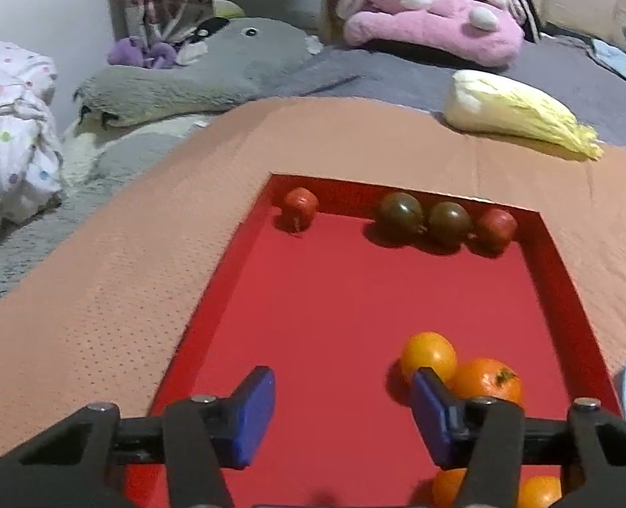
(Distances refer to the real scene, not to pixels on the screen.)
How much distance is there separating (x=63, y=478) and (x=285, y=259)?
0.959ft

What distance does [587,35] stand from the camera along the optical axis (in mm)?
1470

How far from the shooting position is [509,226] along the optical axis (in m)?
0.36

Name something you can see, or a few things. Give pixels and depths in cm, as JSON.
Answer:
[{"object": "yellow-white cabbage", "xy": [521, 124], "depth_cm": 54.2}, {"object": "red tray", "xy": [320, 314], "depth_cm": 30.6}]

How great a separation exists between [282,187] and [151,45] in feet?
4.13

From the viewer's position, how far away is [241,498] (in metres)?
0.20

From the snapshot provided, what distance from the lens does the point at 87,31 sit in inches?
48.77

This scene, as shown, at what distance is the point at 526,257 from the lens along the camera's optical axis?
1.206 ft

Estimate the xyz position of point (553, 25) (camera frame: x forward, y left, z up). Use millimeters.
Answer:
(1490, -914, 900)

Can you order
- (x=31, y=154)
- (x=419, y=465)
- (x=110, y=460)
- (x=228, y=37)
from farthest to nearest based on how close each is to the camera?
1. (x=228, y=37)
2. (x=31, y=154)
3. (x=419, y=465)
4. (x=110, y=460)

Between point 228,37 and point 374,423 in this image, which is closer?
point 374,423

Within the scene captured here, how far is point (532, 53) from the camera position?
1071 millimetres

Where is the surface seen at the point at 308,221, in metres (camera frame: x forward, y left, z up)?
(0.379, 0.003, 0.027)

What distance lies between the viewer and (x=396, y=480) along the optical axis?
21.1 centimetres

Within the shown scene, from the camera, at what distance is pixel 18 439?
21.7cm

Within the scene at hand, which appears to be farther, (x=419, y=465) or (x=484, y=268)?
(x=484, y=268)

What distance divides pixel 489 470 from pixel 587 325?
0.24 metres

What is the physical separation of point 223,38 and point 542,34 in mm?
1054
